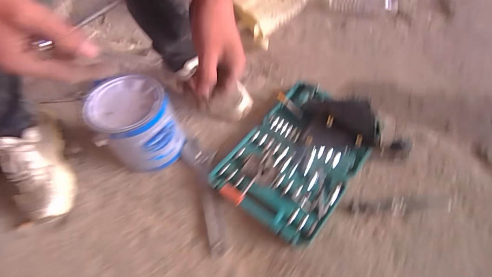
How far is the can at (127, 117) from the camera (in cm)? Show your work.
Edges: (99, 83), (174, 162)
True size ≈ 24.5 cm
Size in the image = √((174 - 99)² + (162 - 83)²) = 109 px
Focal length ≈ 270 px
Depth = focal length × true size / size in the image = 270 × 24.5 / 109 = 60.7 cm
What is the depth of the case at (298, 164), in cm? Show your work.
Edges: (330, 95), (246, 212)
True size ≈ 34.7 cm
Size in the image = √((330 - 246)² + (212 - 95)²) = 144 px
Depth = focal length × true size / size in the image = 270 × 34.7 / 144 = 65.1 cm
